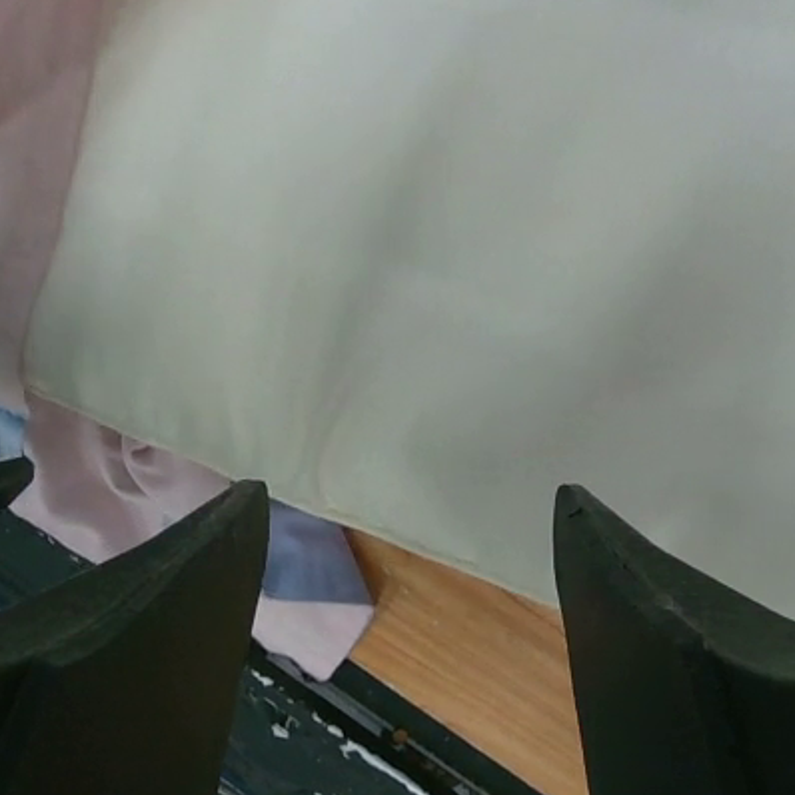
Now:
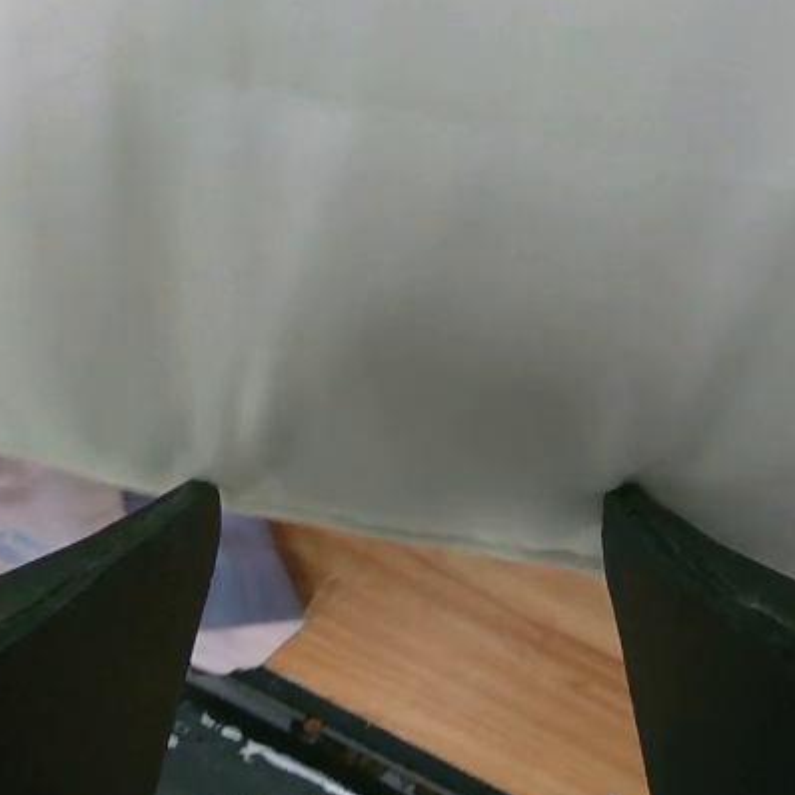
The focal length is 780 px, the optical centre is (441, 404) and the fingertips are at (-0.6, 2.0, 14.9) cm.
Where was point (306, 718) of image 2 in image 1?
[394, 728]
